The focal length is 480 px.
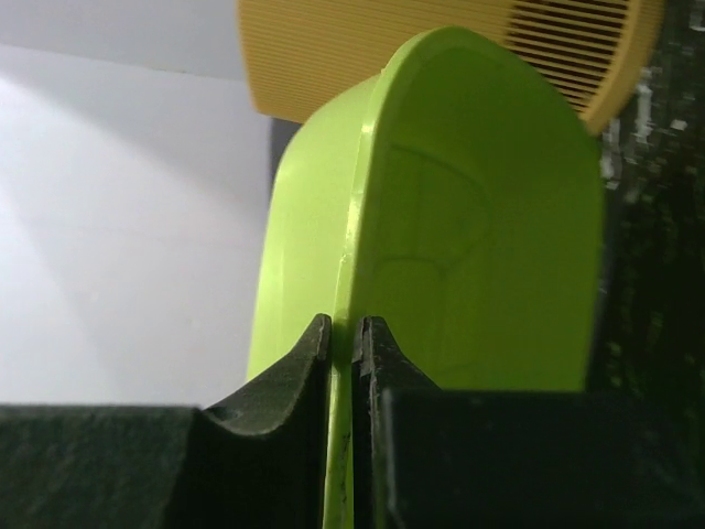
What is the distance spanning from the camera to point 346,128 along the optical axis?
16.1 cm

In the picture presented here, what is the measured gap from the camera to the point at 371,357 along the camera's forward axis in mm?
103

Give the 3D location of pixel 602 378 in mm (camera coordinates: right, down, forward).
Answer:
(182, 83, 337)

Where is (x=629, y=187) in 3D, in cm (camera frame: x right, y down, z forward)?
(20.1, -5.6, 33.7)

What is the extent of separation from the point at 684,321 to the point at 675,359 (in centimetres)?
2.3

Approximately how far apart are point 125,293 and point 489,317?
68.5 centimetres

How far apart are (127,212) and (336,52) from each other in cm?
58.1

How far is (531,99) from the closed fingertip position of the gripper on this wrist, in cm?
14.4

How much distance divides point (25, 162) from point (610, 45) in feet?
2.873

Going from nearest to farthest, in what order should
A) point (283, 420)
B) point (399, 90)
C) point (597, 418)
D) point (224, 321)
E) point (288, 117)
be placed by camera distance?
point (597, 418) → point (283, 420) → point (399, 90) → point (288, 117) → point (224, 321)

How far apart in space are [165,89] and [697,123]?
81.5cm

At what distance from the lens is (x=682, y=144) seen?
288mm

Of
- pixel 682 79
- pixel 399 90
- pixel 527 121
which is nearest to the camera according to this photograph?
pixel 399 90

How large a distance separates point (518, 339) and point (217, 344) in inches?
24.09

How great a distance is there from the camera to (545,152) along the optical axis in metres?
0.237

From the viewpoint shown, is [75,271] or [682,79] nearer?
[682,79]

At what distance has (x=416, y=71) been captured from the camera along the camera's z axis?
16.3 centimetres

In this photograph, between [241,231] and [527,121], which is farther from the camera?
[241,231]

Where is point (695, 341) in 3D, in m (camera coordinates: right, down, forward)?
(0.192, 0.043, 0.256)

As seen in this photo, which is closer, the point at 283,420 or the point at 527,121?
the point at 283,420

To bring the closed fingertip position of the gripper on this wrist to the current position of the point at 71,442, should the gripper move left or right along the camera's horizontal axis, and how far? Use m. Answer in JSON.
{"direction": "left", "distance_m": 0.018}

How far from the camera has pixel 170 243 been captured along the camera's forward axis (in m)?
0.800

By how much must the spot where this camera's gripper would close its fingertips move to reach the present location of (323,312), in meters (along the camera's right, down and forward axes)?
(-0.008, -0.004, 0.002)

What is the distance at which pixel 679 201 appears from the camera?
28.4 centimetres

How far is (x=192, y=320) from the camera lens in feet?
2.555

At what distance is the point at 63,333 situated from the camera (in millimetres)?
766

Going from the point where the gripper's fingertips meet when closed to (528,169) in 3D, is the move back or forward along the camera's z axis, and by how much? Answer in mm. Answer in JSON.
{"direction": "forward", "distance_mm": 94}
